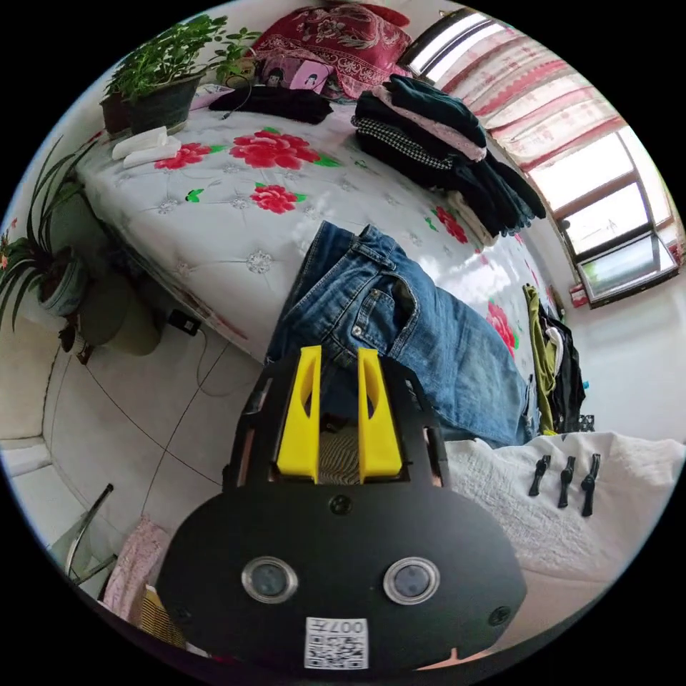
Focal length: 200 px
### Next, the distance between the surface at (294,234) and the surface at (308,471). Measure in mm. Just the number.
274

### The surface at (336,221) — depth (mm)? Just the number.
283

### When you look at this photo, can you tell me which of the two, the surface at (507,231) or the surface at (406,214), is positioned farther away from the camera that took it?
surface at (507,231)

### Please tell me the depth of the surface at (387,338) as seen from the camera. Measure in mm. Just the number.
214

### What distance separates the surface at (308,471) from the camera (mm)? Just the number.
60

